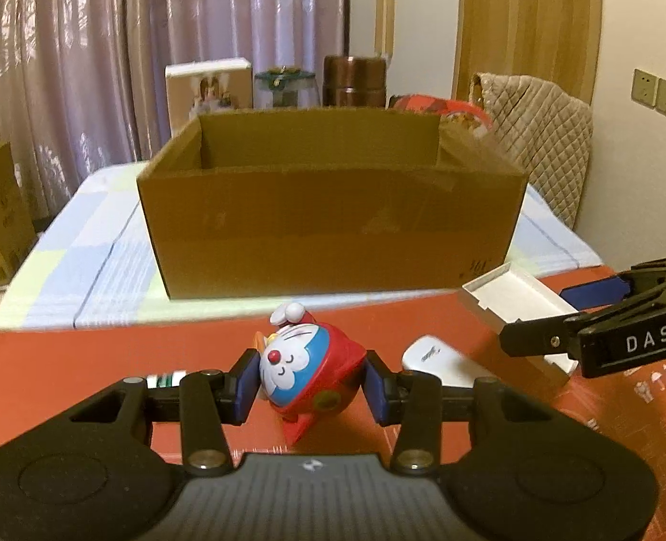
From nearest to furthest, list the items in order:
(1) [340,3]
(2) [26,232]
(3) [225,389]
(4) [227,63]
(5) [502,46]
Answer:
(3) [225,389] < (4) [227,63] < (5) [502,46] < (2) [26,232] < (1) [340,3]

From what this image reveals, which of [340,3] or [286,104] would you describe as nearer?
[286,104]

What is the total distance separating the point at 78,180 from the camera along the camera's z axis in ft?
4.254

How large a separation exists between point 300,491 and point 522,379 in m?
0.270

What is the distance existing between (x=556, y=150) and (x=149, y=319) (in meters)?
0.918

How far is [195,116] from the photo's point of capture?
15.53 inches

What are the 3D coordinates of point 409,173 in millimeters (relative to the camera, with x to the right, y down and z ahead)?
(59, -74, 265)

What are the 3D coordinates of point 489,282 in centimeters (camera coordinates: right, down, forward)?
(11.1, 0.9, 23.6)

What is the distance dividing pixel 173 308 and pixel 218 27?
1.297 meters

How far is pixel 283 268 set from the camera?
308 millimetres

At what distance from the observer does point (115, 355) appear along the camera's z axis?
259mm

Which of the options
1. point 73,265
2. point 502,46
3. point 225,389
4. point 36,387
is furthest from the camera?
point 502,46

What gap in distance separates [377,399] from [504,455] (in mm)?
58

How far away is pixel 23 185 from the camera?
1.181 meters

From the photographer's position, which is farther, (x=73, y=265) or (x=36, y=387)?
(x=73, y=265)

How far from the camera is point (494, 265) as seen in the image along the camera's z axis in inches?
13.34

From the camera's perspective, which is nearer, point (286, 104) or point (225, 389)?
point (225, 389)

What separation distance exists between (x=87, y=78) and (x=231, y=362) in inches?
58.14

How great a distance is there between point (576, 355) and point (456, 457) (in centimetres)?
11.7

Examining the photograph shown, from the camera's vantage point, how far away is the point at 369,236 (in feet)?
0.977

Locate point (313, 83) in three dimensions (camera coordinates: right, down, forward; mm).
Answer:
(-29, -308, 530)

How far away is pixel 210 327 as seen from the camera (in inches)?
11.70

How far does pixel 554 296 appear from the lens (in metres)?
0.230
